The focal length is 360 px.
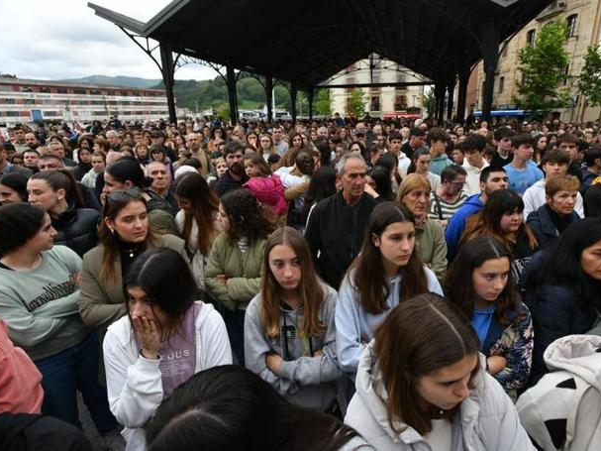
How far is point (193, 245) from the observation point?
132 inches

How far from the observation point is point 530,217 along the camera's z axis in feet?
11.3

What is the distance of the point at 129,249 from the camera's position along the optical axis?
263 centimetres

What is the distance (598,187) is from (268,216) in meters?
3.78

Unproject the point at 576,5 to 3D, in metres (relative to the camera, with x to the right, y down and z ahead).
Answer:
(22.76, -18.11, 29.15)

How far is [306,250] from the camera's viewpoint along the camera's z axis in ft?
7.63

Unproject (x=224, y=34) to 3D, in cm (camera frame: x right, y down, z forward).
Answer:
(-358, -901, 1707)

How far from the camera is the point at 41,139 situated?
38.4 ft

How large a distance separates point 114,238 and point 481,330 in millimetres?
2518

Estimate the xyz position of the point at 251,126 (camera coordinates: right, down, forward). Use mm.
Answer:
(-2068, -4240, 15483)

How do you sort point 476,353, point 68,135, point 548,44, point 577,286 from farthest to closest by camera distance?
point 548,44 > point 68,135 > point 577,286 > point 476,353

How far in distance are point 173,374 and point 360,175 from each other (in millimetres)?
2124

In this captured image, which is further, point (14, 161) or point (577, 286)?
point (14, 161)

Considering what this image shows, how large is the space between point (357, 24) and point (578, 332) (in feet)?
83.4

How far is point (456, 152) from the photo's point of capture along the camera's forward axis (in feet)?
21.0

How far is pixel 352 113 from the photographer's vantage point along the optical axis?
57.5m

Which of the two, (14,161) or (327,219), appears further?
(14,161)

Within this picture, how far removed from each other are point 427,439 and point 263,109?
82675 millimetres

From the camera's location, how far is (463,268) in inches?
87.2

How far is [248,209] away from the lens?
2.89 m

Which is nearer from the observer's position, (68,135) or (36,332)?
(36,332)

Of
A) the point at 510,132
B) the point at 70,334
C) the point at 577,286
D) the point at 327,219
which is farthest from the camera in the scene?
the point at 510,132

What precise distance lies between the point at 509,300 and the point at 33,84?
10270cm
